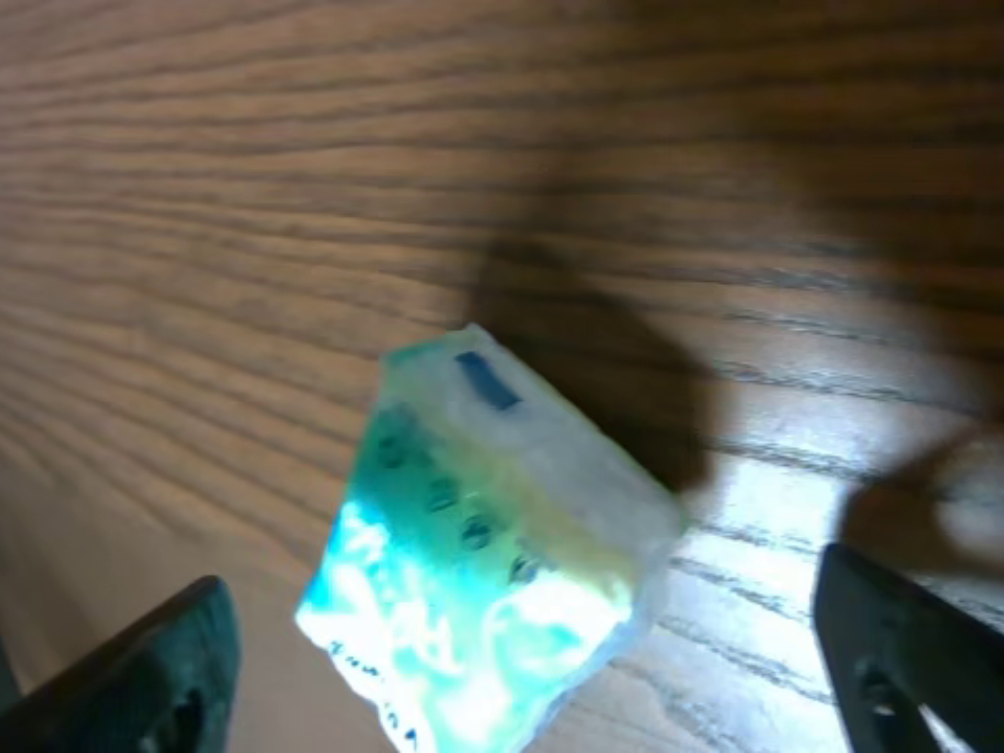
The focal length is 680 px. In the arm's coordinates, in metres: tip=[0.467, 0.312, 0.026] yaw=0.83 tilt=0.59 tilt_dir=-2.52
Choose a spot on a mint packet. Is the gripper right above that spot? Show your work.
Mint packet: at (482, 592)
Spot straight below the gripper: (505, 622)
Offset right in the image ≈ -0.002 m
Offset up in the image ≈ 0.006 m
Image right, in the arm's axes = (cos(yaw), sin(yaw)) = (cos(0.83), sin(0.83)) = (0.675, 0.738)
Image up, in the arm's axes = (-sin(yaw), cos(yaw)) = (-0.738, 0.675)
Move = offset right × image right + offset up × image up = -0.002 × (0.675, 0.738) + 0.006 × (-0.738, 0.675) = (-0.006, 0.003) m
Goal = tip + move = (0.467, 0.312) + (-0.006, 0.003) = (0.461, 0.315) m
Length of the move = √((-0.006)² + 0.003²) = 0.007 m
Lined up (within 0.02 m)? 0.007 < 0.02, so yes
